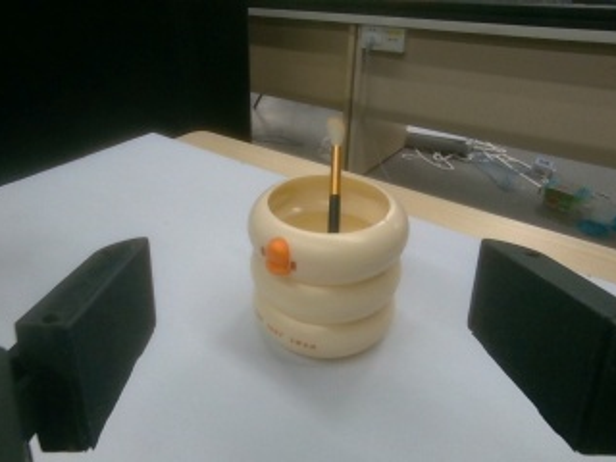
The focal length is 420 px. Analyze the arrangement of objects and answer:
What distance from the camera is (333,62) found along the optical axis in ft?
5.681

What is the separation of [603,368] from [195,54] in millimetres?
1257

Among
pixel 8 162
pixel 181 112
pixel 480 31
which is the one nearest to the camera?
pixel 8 162

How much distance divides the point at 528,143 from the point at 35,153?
152.2 cm

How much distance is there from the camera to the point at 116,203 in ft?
1.504

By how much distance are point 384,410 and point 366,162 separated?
1.868 m

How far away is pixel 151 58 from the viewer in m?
1.013

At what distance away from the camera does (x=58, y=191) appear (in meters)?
0.476

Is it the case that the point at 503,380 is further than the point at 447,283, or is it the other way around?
the point at 447,283

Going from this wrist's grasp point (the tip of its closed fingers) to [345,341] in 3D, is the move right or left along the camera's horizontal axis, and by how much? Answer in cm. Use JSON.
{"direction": "right", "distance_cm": 2.4}

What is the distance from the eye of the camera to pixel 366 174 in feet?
6.849

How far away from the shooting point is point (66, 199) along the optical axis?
46.2cm

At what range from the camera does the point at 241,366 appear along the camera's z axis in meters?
0.281

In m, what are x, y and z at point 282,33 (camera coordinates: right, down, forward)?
(-0.114, -0.847, 1.789)

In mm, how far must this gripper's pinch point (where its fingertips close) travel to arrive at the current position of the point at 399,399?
192

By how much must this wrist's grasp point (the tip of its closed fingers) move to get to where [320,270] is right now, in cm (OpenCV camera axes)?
(0.7, 1.6, 12.6)

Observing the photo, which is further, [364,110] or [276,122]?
[276,122]

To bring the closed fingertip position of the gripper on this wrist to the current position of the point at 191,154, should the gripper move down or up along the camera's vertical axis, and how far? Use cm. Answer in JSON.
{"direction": "up", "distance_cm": 11.2}

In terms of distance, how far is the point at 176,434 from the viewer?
0.781 ft

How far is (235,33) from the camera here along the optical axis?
47.40 inches

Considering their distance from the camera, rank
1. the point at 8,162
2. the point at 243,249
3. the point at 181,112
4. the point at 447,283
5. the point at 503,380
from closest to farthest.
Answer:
the point at 503,380
the point at 447,283
the point at 243,249
the point at 8,162
the point at 181,112

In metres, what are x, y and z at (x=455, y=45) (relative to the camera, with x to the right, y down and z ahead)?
(0.508, -0.646, 1.496)

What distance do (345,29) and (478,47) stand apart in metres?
0.490

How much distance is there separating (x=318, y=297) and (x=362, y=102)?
1.646 meters

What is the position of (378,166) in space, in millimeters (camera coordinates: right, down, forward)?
(350, -326, 2158)

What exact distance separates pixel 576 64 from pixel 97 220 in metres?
1.483

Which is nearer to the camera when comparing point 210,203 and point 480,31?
point 210,203
